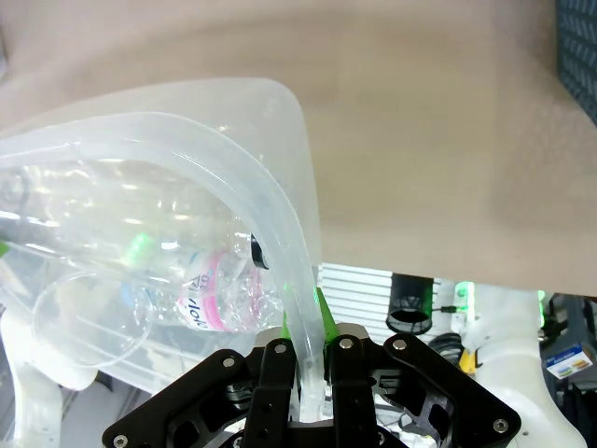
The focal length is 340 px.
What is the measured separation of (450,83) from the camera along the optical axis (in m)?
0.238

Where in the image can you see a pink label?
[208, 296]

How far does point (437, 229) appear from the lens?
0.338m

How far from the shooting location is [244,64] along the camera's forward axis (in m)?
0.274

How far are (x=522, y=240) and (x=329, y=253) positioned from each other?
0.227m

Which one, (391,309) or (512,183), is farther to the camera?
(391,309)

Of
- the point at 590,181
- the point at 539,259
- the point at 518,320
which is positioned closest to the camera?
the point at 590,181

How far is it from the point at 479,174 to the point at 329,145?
14.5cm

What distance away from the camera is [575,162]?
239mm

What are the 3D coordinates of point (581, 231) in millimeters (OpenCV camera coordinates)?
(312, 2, 281)

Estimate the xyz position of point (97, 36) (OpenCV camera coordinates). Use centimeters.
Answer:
(-21.8, -21.0, 27.8)

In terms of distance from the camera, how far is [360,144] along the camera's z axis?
300 millimetres

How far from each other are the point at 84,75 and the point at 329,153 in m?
0.304

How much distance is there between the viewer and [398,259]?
1.255 feet

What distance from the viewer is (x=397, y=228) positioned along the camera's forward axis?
353 millimetres

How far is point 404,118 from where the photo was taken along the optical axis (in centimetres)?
27.1

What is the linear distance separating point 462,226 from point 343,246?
0.451 feet

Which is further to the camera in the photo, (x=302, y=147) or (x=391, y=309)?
(x=391, y=309)
